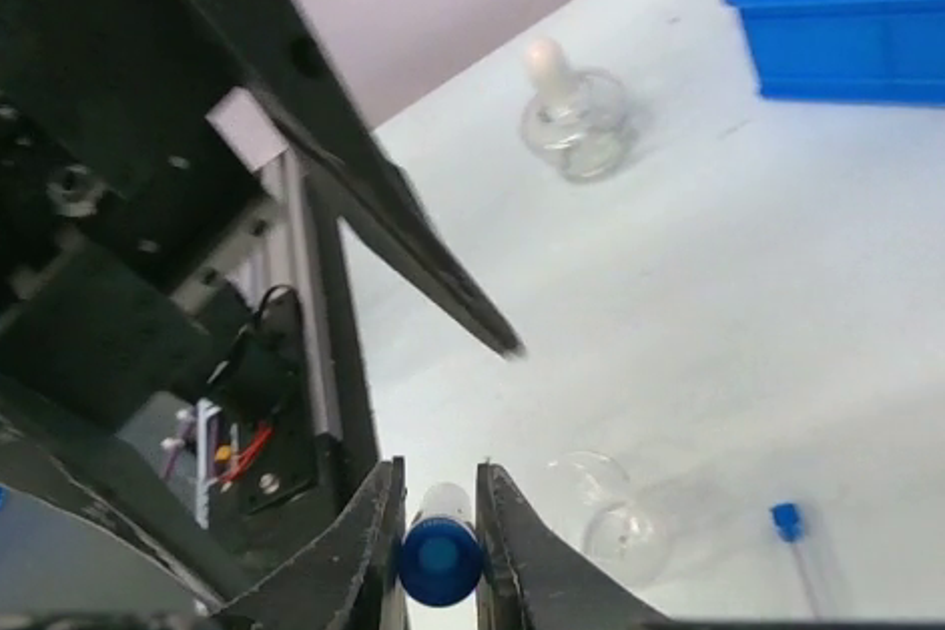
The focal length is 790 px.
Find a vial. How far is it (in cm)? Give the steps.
Position in the image: (574, 123)
Edge pixels: (544, 157), (595, 71)
Size in the image = sqrt((595 - 544)^2 + (157 - 71)^2) = 100 px
True size ≈ 6.9 cm
Distance = focal length * true size / size in the image = 790 * 6.9 / 100 = 54.5 cm
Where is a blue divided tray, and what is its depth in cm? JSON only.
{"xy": [935, 3], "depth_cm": 39.9}
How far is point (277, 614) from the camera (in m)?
0.077
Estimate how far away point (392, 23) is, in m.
0.727
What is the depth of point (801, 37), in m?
0.467
